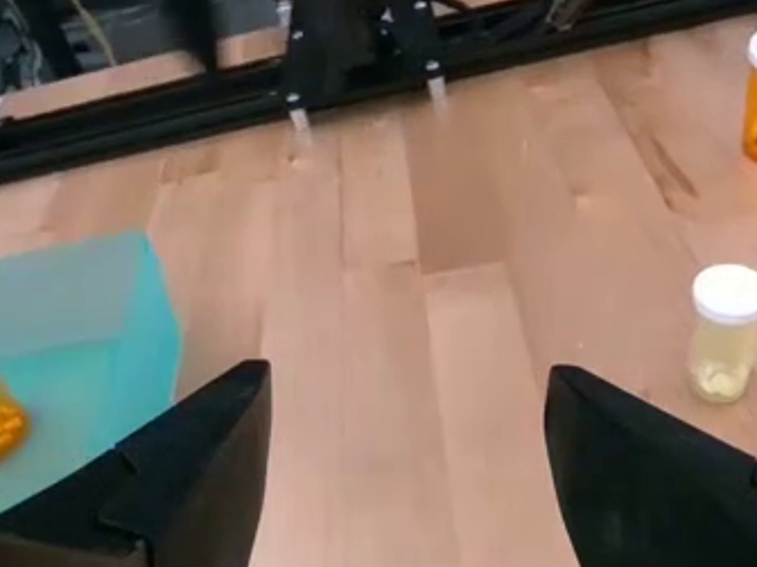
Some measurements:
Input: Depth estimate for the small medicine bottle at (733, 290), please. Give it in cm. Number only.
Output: 28.2
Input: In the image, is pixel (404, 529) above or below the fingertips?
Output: below
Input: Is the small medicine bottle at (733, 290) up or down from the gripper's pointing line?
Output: down
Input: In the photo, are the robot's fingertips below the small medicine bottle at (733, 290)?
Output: yes
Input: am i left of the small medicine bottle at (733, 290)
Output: yes
